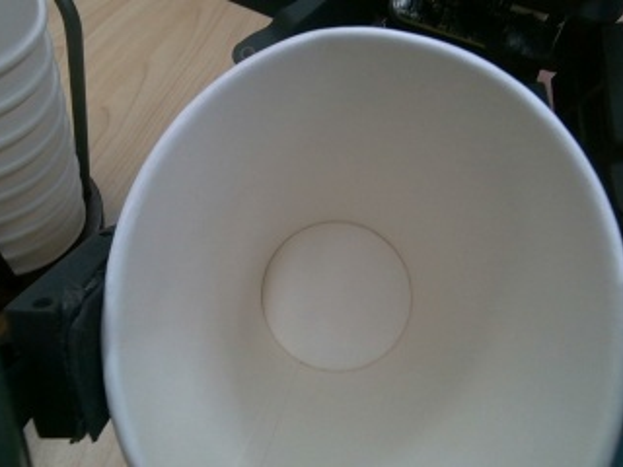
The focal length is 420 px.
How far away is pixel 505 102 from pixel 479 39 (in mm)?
55

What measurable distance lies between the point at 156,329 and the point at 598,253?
0.073 meters

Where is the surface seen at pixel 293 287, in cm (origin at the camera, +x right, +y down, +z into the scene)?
(-0.5, 1.5, 11.8)

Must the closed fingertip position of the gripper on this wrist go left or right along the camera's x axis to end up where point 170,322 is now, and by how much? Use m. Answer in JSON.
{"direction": "left", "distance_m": 0.031}

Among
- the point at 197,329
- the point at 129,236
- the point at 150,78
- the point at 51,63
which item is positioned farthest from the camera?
the point at 150,78

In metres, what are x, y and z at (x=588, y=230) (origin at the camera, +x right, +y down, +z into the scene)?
(0.043, 0.000, 0.067)

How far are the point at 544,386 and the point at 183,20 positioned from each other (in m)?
0.425

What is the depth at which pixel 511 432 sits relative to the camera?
76 millimetres

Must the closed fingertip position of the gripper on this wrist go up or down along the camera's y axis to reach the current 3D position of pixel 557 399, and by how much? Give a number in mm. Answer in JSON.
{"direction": "down", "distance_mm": 20}

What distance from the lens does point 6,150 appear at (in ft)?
0.491

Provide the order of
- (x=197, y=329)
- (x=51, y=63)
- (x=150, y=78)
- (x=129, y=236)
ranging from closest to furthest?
(x=129, y=236) < (x=197, y=329) < (x=51, y=63) < (x=150, y=78)

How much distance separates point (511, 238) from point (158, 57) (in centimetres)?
35.3

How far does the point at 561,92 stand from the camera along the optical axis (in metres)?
0.127

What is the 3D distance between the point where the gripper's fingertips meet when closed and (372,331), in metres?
0.023

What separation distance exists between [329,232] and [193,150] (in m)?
0.053

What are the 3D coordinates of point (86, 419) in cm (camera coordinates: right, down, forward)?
(-3.4, 2.8, 6.2)

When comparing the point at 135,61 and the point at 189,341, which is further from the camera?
the point at 135,61

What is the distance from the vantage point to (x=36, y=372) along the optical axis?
5.9 cm

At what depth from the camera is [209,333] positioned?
8.9cm

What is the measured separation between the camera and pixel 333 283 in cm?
11.8

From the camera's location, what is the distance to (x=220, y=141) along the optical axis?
0.244 ft

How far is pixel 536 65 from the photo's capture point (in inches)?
4.67

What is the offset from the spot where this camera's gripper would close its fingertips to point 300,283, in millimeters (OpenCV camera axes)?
(-7, 6, 4)

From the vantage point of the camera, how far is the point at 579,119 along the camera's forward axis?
4.96 inches
